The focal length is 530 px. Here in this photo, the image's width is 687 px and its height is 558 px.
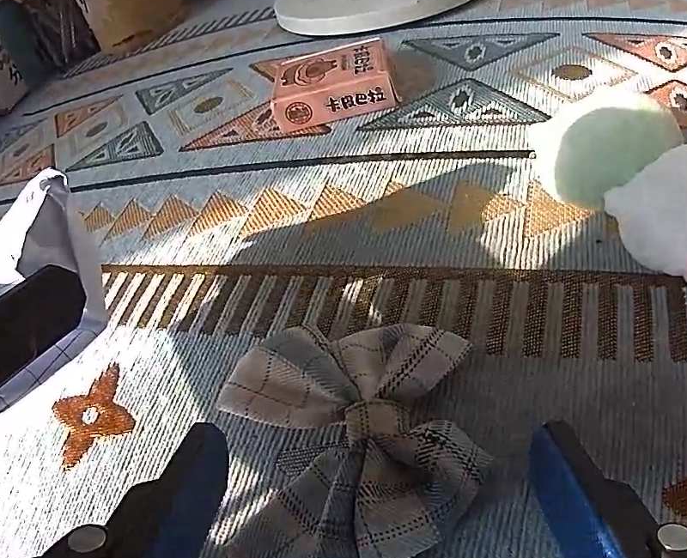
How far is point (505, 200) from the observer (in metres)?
0.175

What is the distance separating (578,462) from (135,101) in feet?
1.152

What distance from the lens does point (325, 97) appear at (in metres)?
0.228

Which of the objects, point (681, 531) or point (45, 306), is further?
point (45, 306)

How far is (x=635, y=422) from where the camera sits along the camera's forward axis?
11.4cm

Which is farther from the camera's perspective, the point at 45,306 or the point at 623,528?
the point at 45,306

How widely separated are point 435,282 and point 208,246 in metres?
0.094

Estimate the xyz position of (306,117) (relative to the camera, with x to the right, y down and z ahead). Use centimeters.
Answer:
(-1.8, -7.4, 23.5)

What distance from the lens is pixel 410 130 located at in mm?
218

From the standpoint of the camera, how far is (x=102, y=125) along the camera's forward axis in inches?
12.98

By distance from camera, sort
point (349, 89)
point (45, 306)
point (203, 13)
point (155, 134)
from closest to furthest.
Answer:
point (45, 306) → point (349, 89) → point (155, 134) → point (203, 13)

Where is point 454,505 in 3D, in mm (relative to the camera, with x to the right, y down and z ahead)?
(25, 53, 114)

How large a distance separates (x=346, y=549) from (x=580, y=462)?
5.7cm

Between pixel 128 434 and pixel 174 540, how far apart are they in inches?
3.41

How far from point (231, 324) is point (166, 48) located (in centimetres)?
32.6

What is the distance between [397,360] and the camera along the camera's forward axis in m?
0.138

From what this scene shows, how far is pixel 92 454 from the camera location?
0.156 metres

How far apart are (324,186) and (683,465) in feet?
0.527

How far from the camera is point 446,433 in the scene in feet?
0.400

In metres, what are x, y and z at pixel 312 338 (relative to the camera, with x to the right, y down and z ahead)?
(-0.009, 0.017, 0.147)

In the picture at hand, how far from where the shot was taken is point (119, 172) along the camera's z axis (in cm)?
27.3

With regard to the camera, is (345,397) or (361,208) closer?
(345,397)

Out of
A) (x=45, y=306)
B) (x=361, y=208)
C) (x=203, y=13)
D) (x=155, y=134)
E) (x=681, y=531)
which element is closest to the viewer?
(x=681, y=531)
